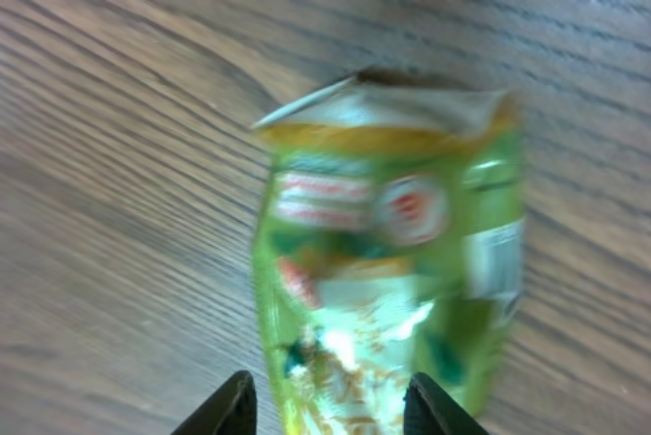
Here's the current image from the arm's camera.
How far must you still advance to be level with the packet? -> 1.0 inches
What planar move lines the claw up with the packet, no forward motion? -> right 0.6 inches, up 0.9 inches
